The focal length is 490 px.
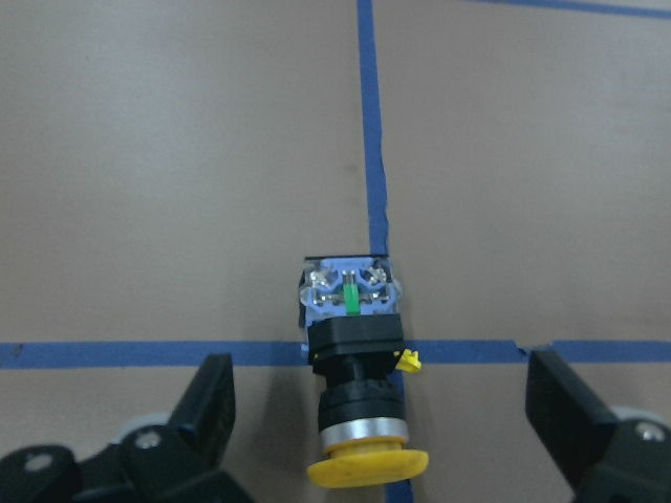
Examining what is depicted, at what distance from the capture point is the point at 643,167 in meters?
0.264

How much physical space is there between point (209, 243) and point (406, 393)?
10.4 centimetres

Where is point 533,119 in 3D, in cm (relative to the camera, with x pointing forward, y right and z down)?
(27.2, 10.5, -7.2)

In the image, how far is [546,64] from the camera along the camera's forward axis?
0.971ft

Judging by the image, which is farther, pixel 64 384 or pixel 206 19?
pixel 206 19

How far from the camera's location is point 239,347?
0.192m

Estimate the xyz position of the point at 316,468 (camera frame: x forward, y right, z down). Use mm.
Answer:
(151, -9, 67)

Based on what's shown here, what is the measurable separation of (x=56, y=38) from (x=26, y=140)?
0.072 metres

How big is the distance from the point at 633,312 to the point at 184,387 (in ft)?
0.637

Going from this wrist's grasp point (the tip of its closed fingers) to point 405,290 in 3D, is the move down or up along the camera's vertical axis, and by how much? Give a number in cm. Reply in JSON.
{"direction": "up", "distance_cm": 2.1}

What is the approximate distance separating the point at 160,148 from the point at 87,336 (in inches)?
3.75

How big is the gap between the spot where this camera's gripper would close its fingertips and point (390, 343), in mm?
12

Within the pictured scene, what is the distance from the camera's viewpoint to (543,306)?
0.216 metres

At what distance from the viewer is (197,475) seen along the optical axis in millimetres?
85

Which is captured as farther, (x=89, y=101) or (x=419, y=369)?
(x=89, y=101)

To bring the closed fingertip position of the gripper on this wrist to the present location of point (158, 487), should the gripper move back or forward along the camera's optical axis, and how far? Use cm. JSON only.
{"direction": "back", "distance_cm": 7.5}

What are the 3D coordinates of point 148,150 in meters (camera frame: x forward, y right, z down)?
(0.233, -0.093, -0.047)

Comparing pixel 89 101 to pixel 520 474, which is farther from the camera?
pixel 89 101

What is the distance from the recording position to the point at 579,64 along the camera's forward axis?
0.982ft

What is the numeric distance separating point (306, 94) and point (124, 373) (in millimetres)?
164

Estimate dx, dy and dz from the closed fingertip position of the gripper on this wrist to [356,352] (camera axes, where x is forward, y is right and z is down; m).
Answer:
(0.006, -0.007, -0.004)

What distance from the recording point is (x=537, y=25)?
12.36 inches

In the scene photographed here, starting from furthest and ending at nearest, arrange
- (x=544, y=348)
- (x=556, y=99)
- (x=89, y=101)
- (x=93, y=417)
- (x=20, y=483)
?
(x=556, y=99), (x=89, y=101), (x=544, y=348), (x=93, y=417), (x=20, y=483)

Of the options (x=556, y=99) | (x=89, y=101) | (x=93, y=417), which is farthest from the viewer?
(x=556, y=99)

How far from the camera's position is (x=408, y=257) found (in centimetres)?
22.1

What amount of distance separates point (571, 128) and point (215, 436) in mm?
245

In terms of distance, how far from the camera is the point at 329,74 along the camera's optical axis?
0.891 ft
